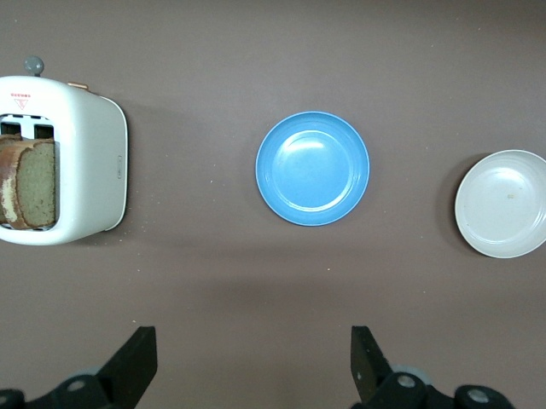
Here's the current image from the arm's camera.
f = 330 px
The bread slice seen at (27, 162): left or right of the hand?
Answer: left
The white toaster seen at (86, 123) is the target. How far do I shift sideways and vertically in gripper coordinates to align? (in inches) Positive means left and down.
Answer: 9.8, -6.0
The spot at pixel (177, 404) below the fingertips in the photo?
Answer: yes
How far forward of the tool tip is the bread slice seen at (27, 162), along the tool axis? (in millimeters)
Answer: 223
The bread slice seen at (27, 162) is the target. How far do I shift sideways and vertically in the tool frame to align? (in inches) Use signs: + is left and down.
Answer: 10.9, -3.8
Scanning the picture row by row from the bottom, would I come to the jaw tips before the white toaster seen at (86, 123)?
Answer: yes
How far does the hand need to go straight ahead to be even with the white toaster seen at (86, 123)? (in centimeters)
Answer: 29.7
